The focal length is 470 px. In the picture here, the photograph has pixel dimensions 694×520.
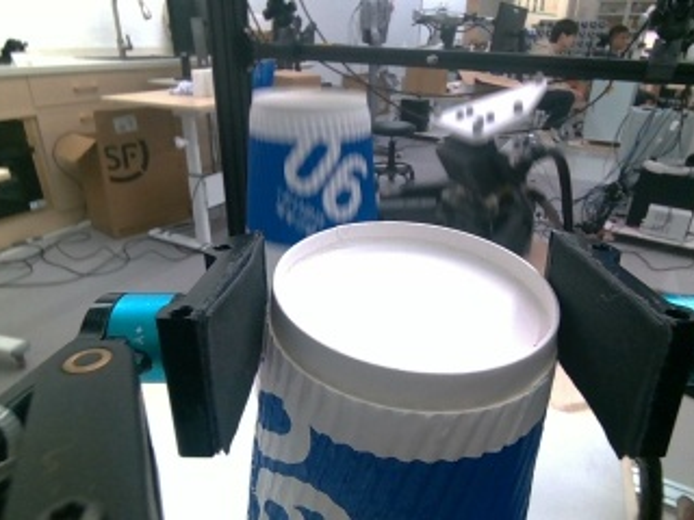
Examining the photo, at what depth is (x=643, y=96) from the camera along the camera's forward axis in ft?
9.41

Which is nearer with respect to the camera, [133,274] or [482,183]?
[482,183]

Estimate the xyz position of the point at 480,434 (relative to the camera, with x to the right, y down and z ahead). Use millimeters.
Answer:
(22, 29, 76)

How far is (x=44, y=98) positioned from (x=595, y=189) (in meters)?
3.13

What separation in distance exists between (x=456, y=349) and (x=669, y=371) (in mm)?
32

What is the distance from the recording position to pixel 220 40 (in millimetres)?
1240

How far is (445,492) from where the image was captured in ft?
0.26

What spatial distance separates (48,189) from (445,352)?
2926mm

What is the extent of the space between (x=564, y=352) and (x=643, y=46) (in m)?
1.04

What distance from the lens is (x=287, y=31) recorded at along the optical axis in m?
1.20

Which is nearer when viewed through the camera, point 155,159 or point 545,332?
point 545,332

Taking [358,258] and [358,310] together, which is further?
[358,258]

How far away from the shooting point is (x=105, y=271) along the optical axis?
2187 mm

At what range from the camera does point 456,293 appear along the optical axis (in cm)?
9.7

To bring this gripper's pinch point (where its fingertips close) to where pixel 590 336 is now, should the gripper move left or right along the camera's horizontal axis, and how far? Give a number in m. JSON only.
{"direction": "right", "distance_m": 0.031}

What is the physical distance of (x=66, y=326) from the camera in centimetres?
179.5

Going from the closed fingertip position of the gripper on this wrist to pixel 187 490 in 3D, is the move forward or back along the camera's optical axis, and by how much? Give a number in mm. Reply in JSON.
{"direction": "forward", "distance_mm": 335}

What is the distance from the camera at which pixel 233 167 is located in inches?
55.02

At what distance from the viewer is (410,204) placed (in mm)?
316

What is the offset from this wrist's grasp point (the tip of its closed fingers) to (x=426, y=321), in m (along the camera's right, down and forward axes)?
(0.001, 0.004, -0.025)

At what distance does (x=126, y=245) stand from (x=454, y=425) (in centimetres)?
263.1

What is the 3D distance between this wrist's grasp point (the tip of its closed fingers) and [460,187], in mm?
189

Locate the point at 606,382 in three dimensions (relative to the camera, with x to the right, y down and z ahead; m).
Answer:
(0.045, 0.021, 0.079)

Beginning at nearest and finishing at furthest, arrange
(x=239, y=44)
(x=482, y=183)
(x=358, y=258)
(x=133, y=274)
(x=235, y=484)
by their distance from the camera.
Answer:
(x=358, y=258), (x=482, y=183), (x=235, y=484), (x=239, y=44), (x=133, y=274)

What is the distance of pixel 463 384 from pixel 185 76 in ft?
10.14

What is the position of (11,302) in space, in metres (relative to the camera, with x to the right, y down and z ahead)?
(-1.350, 0.171, 1.937)

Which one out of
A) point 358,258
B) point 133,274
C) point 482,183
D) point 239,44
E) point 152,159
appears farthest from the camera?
point 152,159
